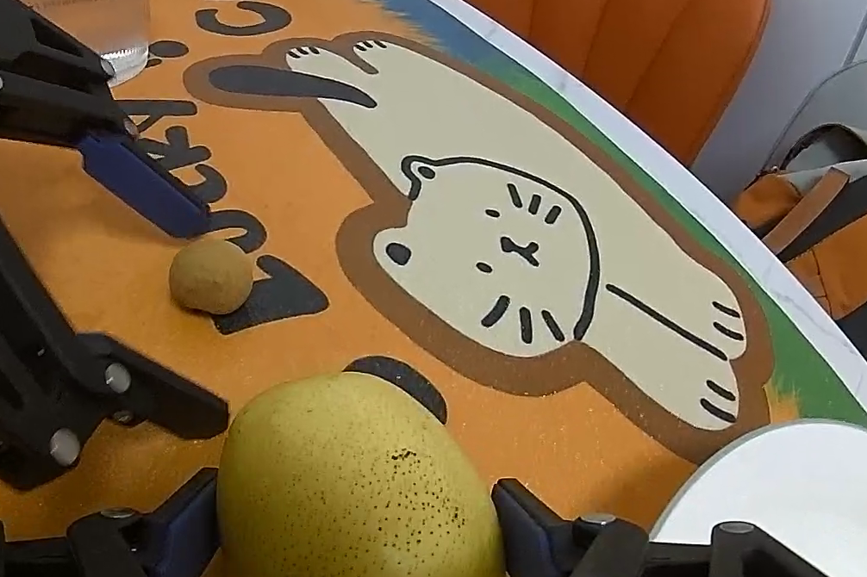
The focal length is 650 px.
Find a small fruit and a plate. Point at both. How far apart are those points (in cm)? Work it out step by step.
Small fruit: at (360, 534), depth ≈ 10.6 cm
Plate: at (853, 502), depth ≈ 16.6 cm
Difference across the image ≈ 17.1 cm
Depth difference = 16.6 - 10.6 = 6.0 cm
Straight-line distance = sqrt(difference across the image^2 + depth difference^2) = sqrt(17.1^2 + 6.0^2) = 18.1 cm
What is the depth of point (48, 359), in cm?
12.9
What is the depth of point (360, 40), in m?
0.396
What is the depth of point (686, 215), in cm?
30.9
